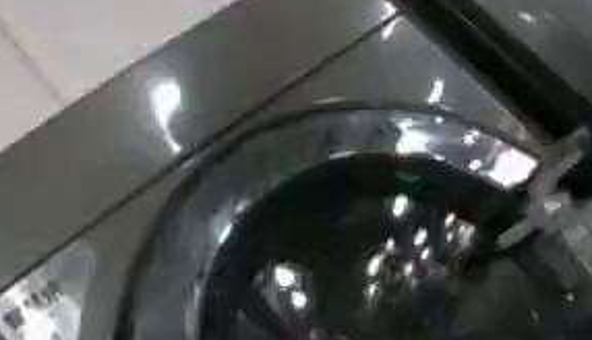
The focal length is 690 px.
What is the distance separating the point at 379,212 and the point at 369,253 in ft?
0.154

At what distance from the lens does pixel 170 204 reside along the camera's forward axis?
2.355 ft

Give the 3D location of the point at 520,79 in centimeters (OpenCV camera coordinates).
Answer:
(26.7, -10.8, 89.3)

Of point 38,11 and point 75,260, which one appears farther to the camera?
point 38,11

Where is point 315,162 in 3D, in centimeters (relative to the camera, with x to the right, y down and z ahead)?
(1.8, -0.7, 75.5)

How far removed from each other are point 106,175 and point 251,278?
0.193m

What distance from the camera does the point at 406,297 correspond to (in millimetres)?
754

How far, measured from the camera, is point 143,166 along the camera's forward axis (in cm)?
73.7

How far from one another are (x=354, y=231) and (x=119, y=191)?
0.855ft

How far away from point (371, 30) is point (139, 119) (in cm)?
30.7

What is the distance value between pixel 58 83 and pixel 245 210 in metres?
1.201

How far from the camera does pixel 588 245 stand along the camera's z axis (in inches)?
29.16

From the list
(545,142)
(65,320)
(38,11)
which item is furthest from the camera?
(38,11)

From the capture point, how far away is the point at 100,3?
1.875 m

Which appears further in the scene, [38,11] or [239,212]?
[38,11]

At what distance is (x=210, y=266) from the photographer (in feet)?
2.261

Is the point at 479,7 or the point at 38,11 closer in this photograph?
the point at 479,7

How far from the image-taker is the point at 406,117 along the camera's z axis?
792 millimetres

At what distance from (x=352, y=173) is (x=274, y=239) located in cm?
11.4

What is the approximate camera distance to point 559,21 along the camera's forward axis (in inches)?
35.74

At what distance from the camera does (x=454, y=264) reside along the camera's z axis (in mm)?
766

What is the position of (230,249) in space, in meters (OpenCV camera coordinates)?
(-0.069, 0.083, 0.705)

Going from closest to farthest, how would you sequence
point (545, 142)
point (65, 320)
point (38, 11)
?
point (65, 320), point (545, 142), point (38, 11)
